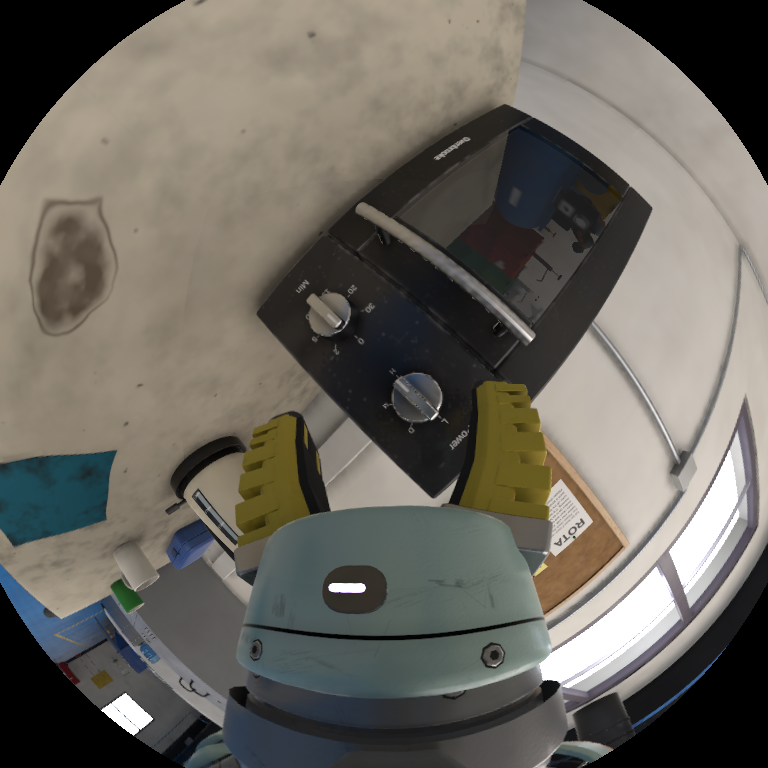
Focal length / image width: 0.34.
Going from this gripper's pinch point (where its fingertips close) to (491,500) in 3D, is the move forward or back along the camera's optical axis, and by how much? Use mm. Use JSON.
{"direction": "back", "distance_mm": 60}

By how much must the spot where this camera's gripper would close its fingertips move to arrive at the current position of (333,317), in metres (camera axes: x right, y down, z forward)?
(-0.041, -0.073, 0.074)

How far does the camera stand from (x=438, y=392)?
0.607 ft

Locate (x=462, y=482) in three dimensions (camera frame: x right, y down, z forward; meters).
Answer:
(0.022, 0.027, 0.067)

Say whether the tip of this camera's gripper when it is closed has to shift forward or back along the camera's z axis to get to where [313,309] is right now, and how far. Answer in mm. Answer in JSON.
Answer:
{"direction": "forward", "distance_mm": 89}

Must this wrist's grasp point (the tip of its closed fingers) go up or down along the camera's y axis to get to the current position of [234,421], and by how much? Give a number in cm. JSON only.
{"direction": "down", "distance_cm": 4.3}

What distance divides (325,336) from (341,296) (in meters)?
0.035

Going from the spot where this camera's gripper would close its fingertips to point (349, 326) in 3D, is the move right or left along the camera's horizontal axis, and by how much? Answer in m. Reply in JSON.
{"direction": "left", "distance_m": 0.030}

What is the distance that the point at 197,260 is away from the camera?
0.156 meters

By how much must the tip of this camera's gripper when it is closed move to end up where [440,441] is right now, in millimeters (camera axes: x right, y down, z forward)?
(44, 24, 89)

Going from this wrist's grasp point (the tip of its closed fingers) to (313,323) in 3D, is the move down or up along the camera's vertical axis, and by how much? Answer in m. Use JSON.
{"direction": "up", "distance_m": 0.072}

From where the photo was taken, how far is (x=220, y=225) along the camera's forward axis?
14.9cm

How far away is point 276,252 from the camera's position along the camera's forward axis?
221mm

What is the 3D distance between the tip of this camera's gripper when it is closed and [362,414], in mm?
105

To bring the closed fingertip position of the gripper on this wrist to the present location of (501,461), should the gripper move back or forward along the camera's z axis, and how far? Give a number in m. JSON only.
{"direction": "back", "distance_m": 0.050}

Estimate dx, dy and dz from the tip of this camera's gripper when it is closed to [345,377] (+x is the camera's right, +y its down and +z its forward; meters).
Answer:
(-0.036, -0.028, 0.106)

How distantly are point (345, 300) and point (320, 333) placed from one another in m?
0.033

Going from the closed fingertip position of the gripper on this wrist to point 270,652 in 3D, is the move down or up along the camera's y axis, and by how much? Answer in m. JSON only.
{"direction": "down", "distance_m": 0.017}

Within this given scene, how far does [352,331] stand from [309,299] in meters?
0.045

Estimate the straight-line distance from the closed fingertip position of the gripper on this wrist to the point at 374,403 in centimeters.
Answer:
10.1
